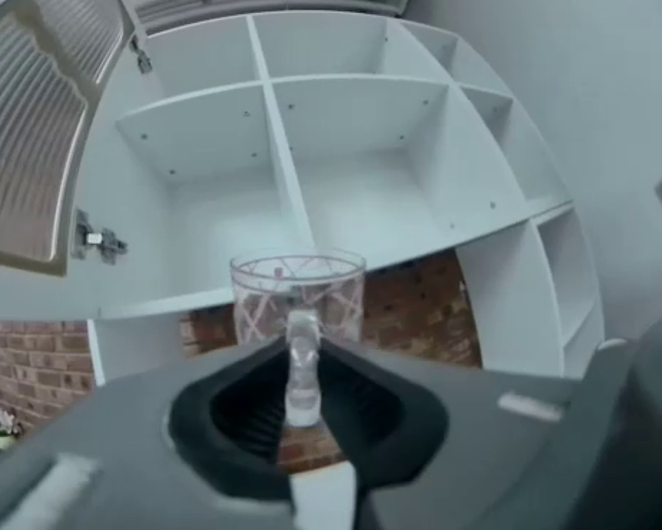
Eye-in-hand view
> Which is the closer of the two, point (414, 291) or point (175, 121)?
Point (175, 121)
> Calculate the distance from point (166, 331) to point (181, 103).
42.4 cm
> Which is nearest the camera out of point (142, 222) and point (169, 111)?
Point (169, 111)
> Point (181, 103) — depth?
23.8 cm
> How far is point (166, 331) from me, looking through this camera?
34.8 cm
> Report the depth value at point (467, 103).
35.8 cm
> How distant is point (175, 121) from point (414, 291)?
69.5 cm
